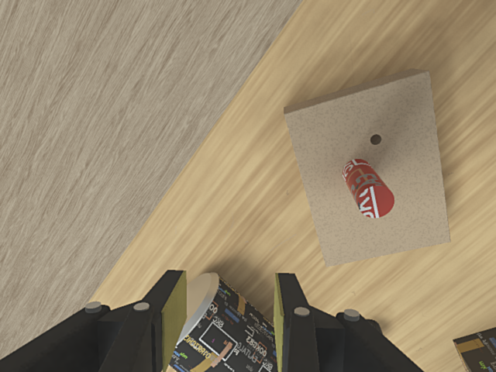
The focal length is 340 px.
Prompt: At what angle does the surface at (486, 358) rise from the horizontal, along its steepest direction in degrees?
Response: 90

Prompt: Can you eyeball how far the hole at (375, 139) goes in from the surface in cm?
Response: 0.7

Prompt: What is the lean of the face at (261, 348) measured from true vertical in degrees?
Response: 26

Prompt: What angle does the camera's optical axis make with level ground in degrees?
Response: 68

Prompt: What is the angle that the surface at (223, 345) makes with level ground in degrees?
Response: 39

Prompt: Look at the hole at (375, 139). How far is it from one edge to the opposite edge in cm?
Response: 0.7

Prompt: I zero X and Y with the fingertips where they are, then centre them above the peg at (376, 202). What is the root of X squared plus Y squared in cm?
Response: 7.3

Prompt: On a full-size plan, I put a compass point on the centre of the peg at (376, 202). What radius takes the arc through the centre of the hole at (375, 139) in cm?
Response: 2.4

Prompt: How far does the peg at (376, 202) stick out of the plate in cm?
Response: 4.8

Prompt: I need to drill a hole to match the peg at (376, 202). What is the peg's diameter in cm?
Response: 1.9

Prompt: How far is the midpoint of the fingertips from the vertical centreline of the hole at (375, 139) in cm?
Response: 9.1

